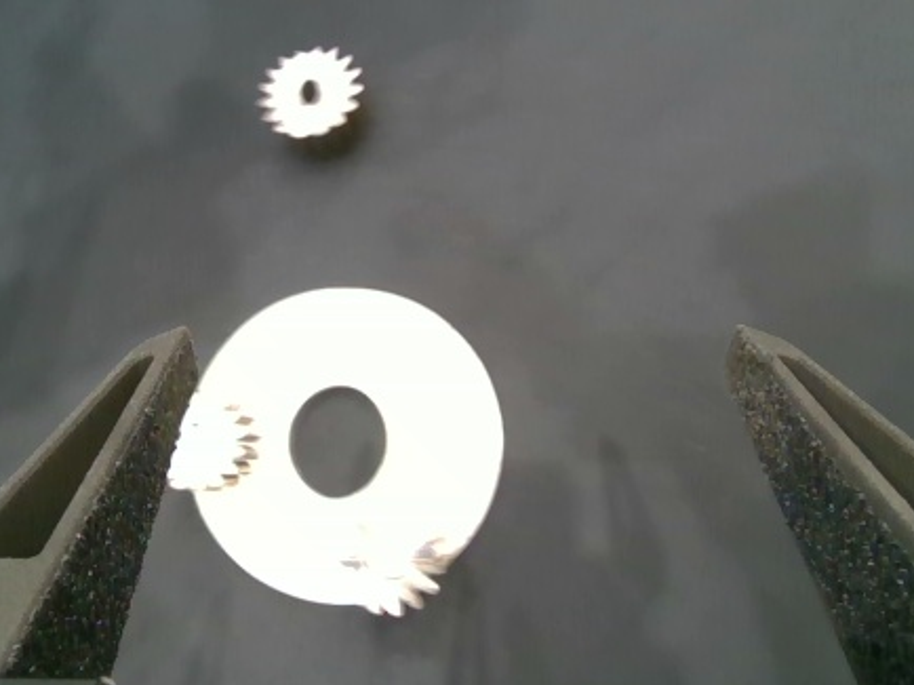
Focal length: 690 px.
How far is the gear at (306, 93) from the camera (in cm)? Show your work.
Actual span ≈ 4.7 cm
Endpoints: (259, 101), (361, 86)
Span in pixels = √((361 - 259)² + (101 - 86)²) = 103 px
Depth = focal length × actual span / span in pixels = 690 × 4.7 / 103 = 31.5 cm
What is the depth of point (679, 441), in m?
0.28
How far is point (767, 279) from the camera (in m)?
0.28
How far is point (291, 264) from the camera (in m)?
0.32
